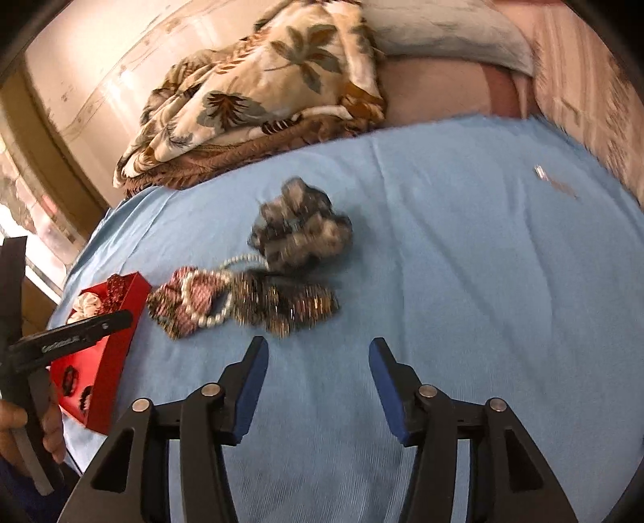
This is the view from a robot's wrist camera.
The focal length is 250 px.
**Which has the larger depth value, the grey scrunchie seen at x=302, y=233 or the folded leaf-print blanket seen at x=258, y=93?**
folded leaf-print blanket

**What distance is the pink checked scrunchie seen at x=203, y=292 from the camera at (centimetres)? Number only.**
23.3

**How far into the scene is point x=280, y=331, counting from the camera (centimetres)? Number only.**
18.4

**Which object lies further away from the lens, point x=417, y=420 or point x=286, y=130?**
point x=286, y=130

